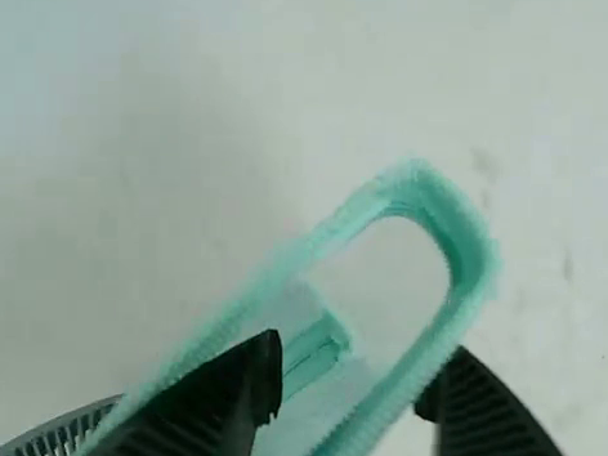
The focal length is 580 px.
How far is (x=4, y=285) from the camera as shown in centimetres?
33.4

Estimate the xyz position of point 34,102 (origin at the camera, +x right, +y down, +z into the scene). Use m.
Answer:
(-0.154, -0.072, 0.342)

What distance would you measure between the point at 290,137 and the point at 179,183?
6.6 centimetres

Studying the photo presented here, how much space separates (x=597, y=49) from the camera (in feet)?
0.947

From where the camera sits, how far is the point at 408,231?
29.6 cm

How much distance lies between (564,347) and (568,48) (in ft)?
0.483

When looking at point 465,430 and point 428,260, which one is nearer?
point 465,430

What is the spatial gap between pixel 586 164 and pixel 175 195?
0.212 m

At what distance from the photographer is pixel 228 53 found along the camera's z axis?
12.71 inches

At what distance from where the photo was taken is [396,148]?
30.1 centimetres

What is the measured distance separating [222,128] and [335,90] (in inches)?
2.53

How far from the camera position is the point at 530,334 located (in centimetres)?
28.1

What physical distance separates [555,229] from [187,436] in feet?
0.781

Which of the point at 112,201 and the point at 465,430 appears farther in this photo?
the point at 112,201

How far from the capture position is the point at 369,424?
117 millimetres

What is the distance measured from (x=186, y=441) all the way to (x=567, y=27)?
0.923 feet

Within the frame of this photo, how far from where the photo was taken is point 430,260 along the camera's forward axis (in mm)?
293

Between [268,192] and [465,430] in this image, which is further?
[268,192]

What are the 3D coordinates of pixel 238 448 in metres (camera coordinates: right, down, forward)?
(-0.013, 0.043, 0.110)

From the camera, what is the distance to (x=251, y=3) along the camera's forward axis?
1.061 feet

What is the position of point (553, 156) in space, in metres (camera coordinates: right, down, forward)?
(0.123, -0.035, 0.287)
